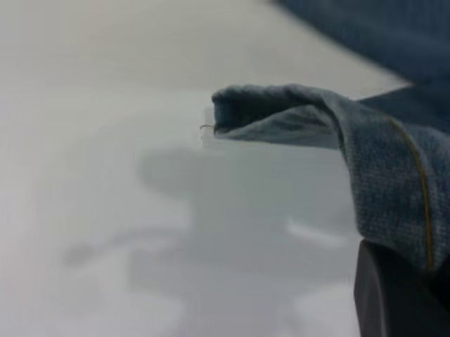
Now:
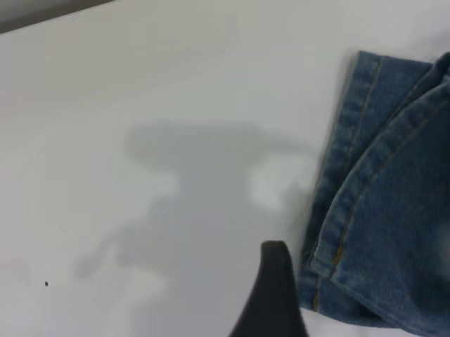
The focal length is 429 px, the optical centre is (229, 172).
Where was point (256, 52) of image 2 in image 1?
out of view
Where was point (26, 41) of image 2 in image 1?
out of view
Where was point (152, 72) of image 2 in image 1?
out of view
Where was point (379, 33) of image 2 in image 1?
out of view
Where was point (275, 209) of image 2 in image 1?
out of view
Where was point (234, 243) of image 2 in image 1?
out of view
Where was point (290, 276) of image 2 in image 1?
on the gripper
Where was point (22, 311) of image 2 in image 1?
out of view
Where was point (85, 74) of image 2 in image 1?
out of view
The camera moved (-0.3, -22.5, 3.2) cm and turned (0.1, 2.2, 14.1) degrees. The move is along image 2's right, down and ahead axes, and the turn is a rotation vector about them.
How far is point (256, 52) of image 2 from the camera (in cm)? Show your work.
In image 1: out of view, so can't triangulate
Depth by eye ≈ 29.2 cm
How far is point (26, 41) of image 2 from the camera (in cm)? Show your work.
In image 1: out of view, so can't triangulate
Depth by eye ≈ 28.8 cm
